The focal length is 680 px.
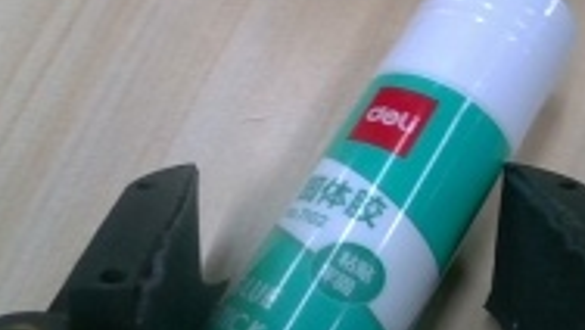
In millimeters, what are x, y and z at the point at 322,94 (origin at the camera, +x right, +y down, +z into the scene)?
(6, -14, 132)

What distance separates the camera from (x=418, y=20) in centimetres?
10.3

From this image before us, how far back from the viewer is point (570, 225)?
0.08 metres

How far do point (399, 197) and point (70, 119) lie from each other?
0.07 metres

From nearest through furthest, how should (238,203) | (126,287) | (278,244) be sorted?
(126,287)
(278,244)
(238,203)

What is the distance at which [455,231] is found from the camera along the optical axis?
0.299ft

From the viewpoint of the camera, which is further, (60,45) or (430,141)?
(60,45)

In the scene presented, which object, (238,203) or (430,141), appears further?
(238,203)

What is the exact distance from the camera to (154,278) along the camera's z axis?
7.3cm

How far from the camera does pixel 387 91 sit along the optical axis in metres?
0.10

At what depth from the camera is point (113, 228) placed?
8.0 cm

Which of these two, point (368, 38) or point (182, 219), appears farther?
point (368, 38)

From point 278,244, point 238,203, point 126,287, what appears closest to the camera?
point 126,287

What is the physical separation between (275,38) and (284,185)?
32 mm

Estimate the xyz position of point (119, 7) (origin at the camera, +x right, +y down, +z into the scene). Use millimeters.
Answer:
(-36, -33, 141)

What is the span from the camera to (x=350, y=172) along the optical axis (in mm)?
89

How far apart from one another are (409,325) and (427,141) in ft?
0.08

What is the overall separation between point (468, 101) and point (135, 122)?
66 mm

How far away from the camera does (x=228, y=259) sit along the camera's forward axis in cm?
11.8

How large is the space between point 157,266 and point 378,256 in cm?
2.8

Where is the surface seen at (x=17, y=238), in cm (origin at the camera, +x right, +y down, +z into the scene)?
(-5.0, 1.3, 12.2)

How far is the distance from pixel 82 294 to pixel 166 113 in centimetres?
6.7

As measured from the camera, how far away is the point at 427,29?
0.10m
